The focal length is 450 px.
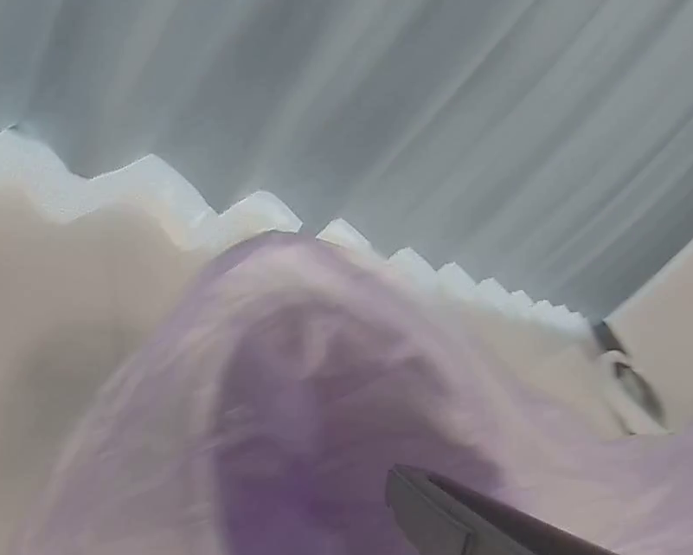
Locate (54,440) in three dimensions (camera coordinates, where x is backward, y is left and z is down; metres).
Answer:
(-0.314, 0.237, 0.146)

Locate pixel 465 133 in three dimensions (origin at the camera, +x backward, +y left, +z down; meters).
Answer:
(-0.800, -0.217, -0.245)

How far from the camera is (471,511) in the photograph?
82mm

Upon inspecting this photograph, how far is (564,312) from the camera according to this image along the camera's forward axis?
1.669 metres

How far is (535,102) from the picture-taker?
79.0cm

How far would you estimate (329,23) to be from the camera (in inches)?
19.47

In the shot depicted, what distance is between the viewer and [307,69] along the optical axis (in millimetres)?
519

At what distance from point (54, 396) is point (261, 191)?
526 millimetres

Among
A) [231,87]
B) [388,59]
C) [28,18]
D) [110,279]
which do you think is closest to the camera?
[28,18]

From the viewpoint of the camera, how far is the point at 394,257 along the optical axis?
1014mm

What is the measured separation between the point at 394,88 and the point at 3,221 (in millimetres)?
578

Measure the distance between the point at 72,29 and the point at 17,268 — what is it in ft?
0.924

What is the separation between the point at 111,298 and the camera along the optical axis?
1.481 feet

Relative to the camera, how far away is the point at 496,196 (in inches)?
38.17

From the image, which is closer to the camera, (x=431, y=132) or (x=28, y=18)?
(x=28, y=18)

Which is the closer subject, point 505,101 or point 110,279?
point 110,279

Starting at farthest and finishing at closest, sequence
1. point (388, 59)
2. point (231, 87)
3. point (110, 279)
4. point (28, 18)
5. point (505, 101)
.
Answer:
point (505, 101)
point (388, 59)
point (231, 87)
point (110, 279)
point (28, 18)

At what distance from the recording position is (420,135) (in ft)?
2.645

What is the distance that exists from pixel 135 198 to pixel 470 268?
827mm

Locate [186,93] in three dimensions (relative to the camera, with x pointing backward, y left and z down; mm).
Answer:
(-553, 204, -252)

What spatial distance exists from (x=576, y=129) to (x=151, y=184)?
830 millimetres

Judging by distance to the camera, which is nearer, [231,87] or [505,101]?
[231,87]

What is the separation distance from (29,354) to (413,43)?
2.122 feet
